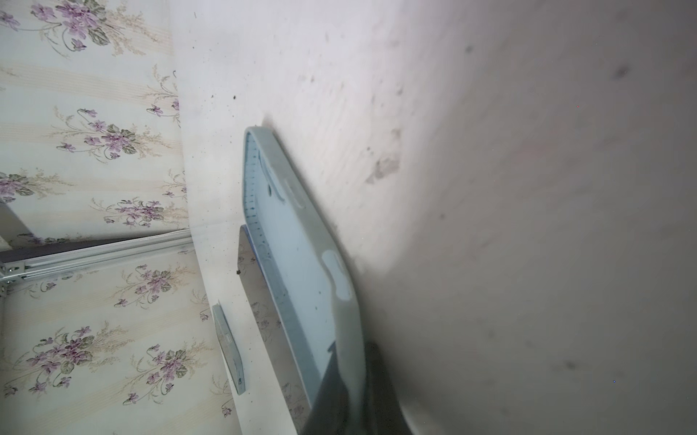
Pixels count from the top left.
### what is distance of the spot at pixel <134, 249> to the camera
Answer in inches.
27.4 inches.

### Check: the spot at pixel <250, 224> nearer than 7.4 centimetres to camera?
No.

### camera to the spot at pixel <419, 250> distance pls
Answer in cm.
7.1 centimetres.

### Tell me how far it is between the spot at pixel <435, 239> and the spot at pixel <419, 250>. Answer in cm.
0.7 centimetres.

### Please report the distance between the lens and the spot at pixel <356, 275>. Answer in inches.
3.8 inches.

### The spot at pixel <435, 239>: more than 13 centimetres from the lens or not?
No.

